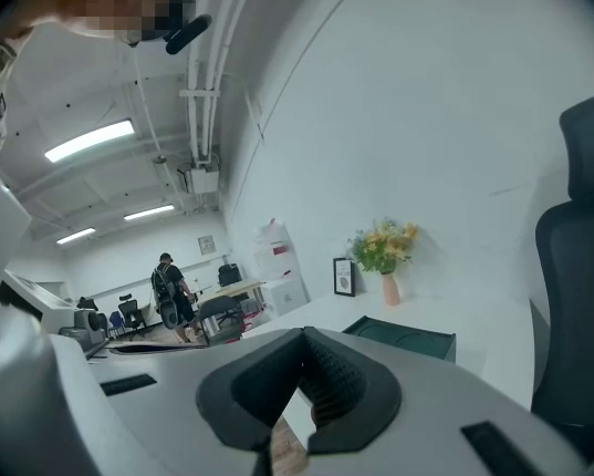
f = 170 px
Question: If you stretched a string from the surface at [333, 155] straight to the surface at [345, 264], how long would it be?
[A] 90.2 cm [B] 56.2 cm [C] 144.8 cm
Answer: [B]

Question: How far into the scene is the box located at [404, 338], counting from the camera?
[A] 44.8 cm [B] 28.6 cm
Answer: [B]

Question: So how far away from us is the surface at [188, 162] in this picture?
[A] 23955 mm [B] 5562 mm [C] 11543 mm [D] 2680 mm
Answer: [D]

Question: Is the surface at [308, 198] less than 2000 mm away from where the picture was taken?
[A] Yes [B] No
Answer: [A]

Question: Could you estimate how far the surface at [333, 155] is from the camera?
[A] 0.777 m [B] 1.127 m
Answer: [A]

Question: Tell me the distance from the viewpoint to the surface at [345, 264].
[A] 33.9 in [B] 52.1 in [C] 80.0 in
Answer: [A]

